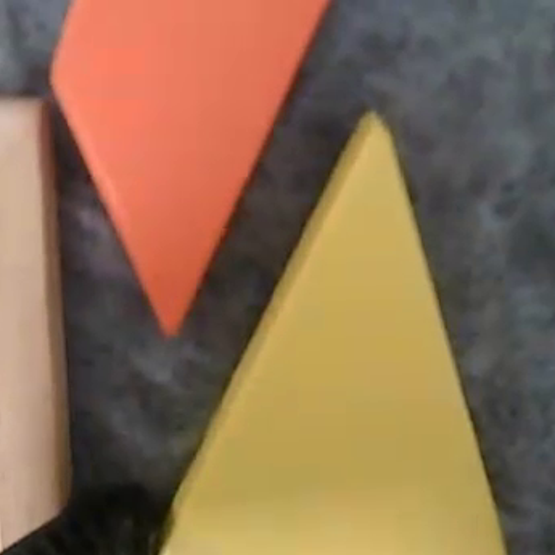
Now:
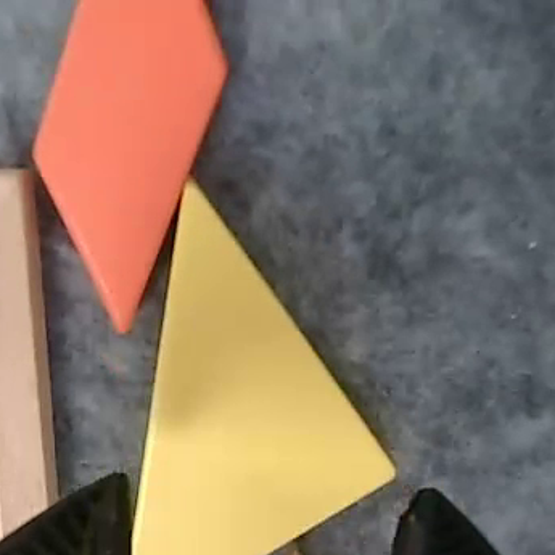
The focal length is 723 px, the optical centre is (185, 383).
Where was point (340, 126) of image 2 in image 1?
[495, 46]
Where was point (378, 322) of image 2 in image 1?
[512, 324]
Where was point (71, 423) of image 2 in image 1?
[92, 446]
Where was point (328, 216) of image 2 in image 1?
[465, 176]
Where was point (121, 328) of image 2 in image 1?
[164, 325]
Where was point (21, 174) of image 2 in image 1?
[33, 106]
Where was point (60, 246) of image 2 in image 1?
[84, 210]
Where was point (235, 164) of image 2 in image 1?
[339, 97]
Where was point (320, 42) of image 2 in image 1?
out of view
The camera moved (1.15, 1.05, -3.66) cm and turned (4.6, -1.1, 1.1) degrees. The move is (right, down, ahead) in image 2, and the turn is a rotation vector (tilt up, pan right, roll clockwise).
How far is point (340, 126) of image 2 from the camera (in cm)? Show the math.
Match in image 1: (495, 46)
Lens distortion: small
With the camera's turn undone = (495, 46) rotated by (-4.6, 1.1, -1.1) degrees = (495, 106)
Shift in x = 495 - 340 = 155 px
Pixels from centre = 495 - 185 = 310 px
Depth = (focal length * move right - pixels from centre * move ahead) / shift = (723 * 1.15 - 310 * (-3.66)) / 155 = (831.45 - (-1134.6)) / 155 = 1966.05 / 155 = 12.7 cm
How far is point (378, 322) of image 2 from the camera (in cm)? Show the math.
Match in image 1: (512, 324)
Lens distortion: small
With the camera's turn undone = (512, 324) rotated by (-4.6, 1.1, -1.1) degrees = (527, 375)
Shift in x = 527 - 378 = 149 px
Pixels from centre = 527 - 185 = 342 px
Depth = (focal length * move right - pixels from centre * move ahead) / shift = (723 * 1.15 - 342 * (-3.66)) / 149 = (831.45 - (-1251.72)) / 149 = 2083.17 / 149 = 14.0 cm
